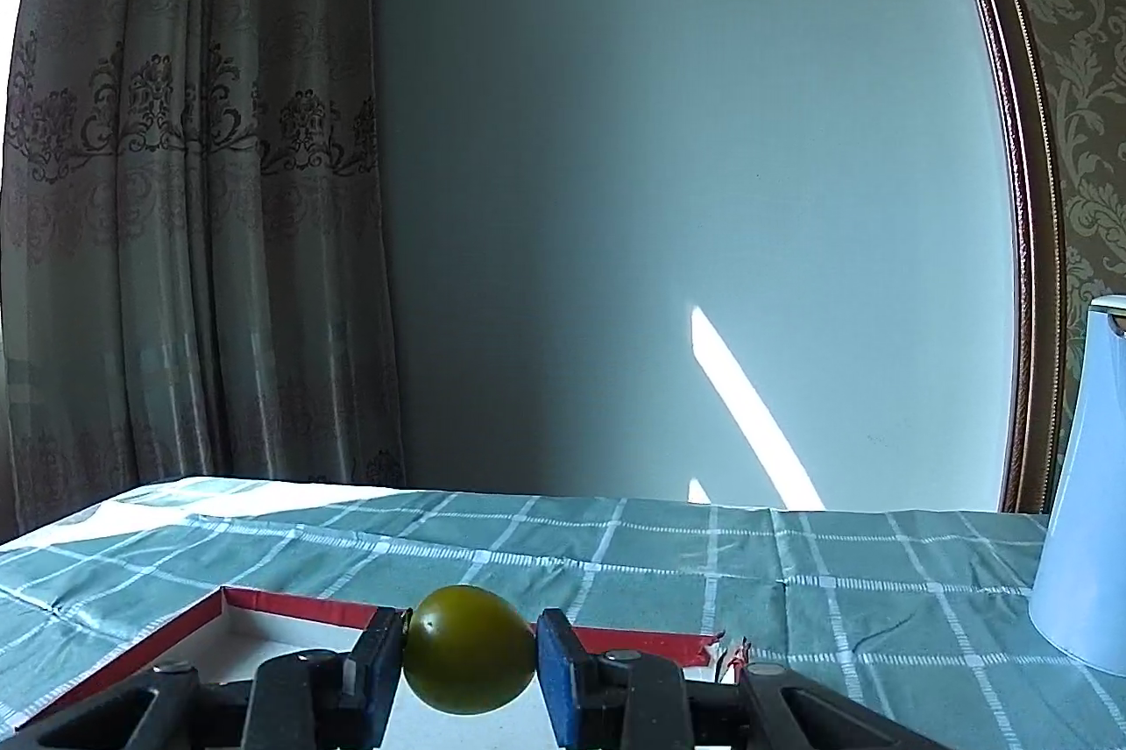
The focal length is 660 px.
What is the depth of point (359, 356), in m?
1.404
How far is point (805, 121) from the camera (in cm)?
83.7
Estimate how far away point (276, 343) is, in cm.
120.3
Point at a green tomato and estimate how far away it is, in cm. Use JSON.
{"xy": [467, 652], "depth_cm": 13.1}
